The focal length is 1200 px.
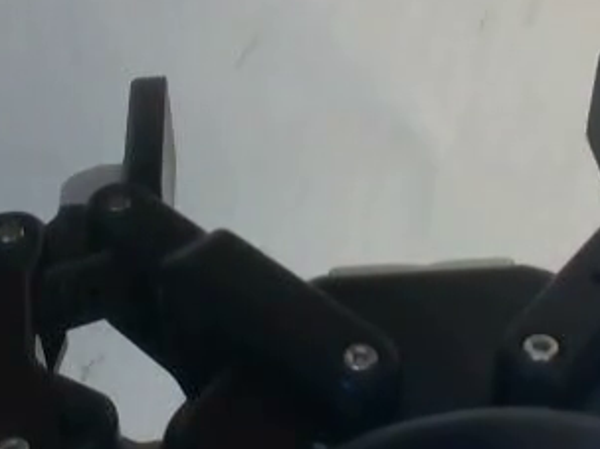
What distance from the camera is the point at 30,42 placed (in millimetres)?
415

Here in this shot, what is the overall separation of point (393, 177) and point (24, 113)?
143 millimetres

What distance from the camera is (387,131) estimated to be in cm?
45.7

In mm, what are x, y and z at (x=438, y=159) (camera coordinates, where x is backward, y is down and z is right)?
(-468, -25, 53)

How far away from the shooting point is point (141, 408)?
1.792 feet

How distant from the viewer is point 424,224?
489mm

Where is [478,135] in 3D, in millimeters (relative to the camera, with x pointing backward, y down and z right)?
(-463, -34, 67)

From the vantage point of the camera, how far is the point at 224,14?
41.6 centimetres

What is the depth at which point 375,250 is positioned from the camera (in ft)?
1.628

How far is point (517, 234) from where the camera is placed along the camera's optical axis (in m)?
0.499

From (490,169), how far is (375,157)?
4.6cm

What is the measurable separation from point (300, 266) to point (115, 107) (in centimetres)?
10.8

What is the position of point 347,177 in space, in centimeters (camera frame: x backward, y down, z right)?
(-46.9, -1.8, 1.8)

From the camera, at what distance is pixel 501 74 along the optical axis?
44.5 cm

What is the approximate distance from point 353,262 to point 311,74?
0.095 meters

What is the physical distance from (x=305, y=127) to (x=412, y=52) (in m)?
0.048

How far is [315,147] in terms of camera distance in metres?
0.458
